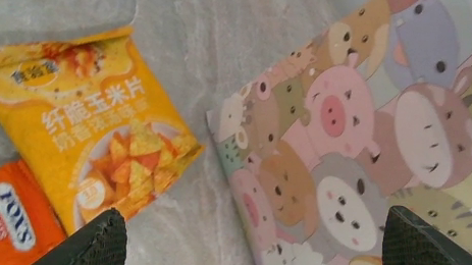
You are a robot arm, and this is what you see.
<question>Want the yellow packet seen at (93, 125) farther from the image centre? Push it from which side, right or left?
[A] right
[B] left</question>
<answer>[A] right</answer>
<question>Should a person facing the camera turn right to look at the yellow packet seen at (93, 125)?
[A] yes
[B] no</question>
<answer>[A] yes</answer>
